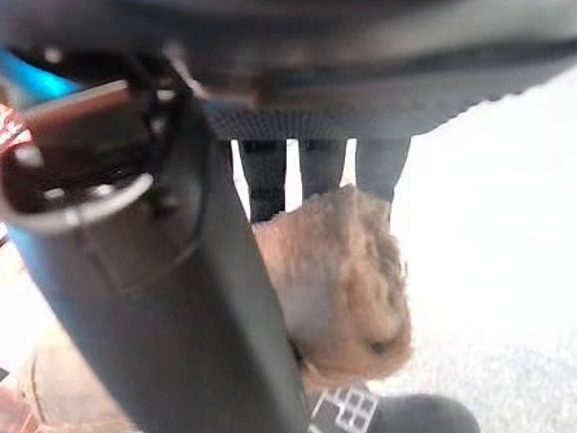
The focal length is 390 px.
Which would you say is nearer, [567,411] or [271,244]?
[271,244]

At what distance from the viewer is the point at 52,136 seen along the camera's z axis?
0.055 metres

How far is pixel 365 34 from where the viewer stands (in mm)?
54

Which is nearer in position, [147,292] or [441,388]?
[147,292]

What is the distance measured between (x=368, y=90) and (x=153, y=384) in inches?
2.49

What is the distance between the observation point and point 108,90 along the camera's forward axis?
5.4cm

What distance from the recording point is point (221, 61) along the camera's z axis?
0.191ft

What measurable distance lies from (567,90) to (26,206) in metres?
0.980

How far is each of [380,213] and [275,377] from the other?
0.157 feet

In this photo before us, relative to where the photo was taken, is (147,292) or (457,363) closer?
(147,292)

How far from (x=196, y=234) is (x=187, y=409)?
37 mm

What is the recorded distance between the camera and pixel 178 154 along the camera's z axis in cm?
6.1

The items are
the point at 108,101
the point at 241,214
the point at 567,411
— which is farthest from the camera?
the point at 567,411

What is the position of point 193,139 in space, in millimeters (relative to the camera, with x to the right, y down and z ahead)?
(-16, -13, 66)

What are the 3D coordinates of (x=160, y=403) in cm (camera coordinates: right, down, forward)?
(-2.5, 3.6, 7.2)

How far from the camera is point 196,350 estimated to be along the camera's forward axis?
0.069 metres

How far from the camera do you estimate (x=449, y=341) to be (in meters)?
0.526

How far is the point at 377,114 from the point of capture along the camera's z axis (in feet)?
0.239

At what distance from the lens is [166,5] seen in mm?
49

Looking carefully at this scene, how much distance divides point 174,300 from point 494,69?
60mm

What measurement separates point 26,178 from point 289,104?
4.2cm

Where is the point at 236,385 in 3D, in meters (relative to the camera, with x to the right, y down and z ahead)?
(-0.011, 0.034, 0.077)

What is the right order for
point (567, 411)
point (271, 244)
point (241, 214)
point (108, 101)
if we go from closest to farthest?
point (108, 101), point (241, 214), point (271, 244), point (567, 411)
